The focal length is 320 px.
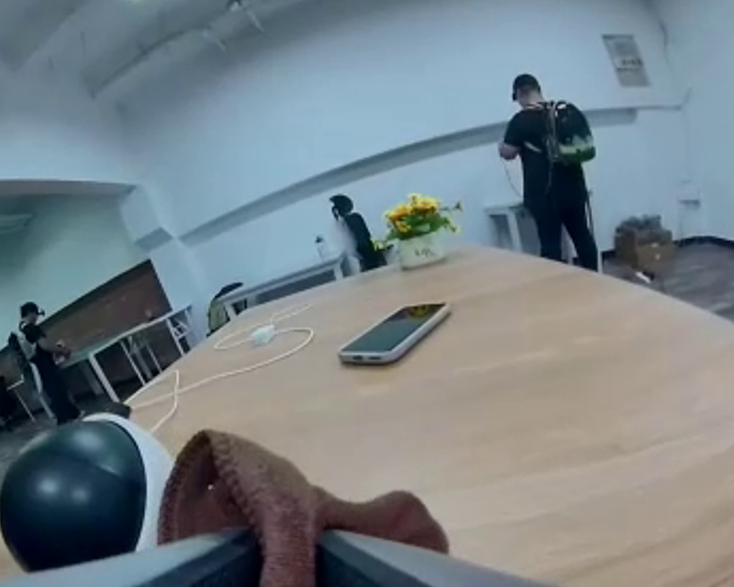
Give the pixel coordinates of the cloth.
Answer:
(286, 537)

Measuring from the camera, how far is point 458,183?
3.110 meters

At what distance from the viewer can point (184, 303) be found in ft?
10.461

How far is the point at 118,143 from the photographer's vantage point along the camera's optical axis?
2.582m

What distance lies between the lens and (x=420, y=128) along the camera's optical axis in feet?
9.613

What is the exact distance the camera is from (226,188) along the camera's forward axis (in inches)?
117.48

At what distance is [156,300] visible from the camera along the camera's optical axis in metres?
3.233

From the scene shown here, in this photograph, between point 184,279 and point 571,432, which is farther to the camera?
point 184,279

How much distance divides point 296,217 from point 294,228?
10.6 cm

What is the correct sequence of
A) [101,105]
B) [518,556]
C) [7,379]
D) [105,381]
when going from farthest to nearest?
[7,379]
[105,381]
[101,105]
[518,556]

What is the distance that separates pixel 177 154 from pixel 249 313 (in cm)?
283.2

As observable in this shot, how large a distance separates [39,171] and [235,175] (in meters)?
1.708

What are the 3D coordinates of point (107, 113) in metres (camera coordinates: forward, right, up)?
(2.509, -2.427, 1.988)

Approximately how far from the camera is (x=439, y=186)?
311.2 centimetres

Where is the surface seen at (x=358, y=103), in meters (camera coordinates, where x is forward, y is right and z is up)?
(2.864, -0.021, 1.724)

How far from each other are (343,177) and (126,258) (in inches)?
100.32

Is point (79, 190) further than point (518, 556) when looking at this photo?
Yes

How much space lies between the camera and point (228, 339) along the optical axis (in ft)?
2.249
